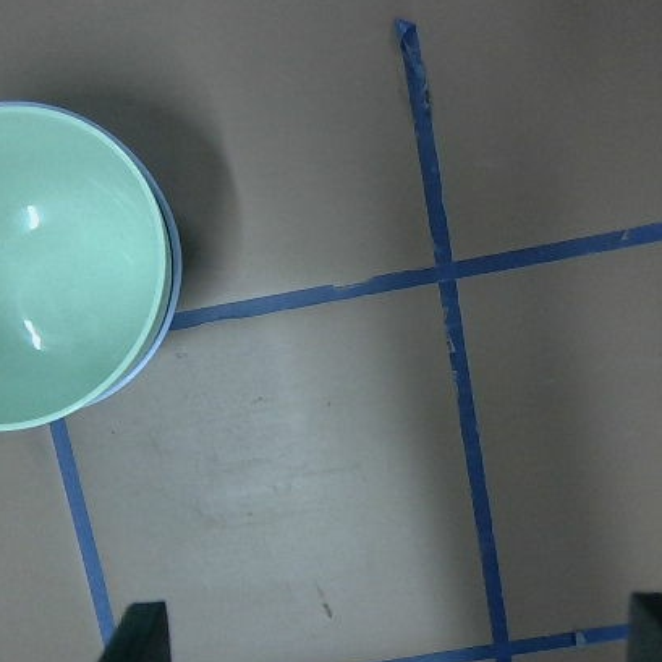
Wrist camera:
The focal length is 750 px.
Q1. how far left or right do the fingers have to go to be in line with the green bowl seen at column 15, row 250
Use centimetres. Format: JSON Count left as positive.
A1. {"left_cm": 19.1}

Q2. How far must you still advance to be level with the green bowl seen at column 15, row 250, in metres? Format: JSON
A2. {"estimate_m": 0.265}

